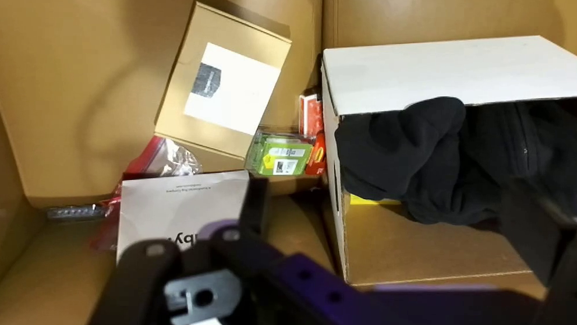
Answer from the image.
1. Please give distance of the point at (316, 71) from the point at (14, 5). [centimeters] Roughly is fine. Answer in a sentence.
Going straight from the point at (316, 71) to the point at (14, 5) covers 50 centimeters.
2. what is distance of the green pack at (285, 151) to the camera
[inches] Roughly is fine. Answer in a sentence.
The green pack at (285, 151) sits 33 inches from the camera.
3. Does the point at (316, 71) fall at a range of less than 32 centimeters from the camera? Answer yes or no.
no
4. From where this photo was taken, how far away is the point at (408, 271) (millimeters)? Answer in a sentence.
The depth of the point at (408, 271) is 725 millimeters.
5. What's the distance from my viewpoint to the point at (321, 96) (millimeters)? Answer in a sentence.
The point at (321, 96) lies at roughly 792 millimeters from the camera.
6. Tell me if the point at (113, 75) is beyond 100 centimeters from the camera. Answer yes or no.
no
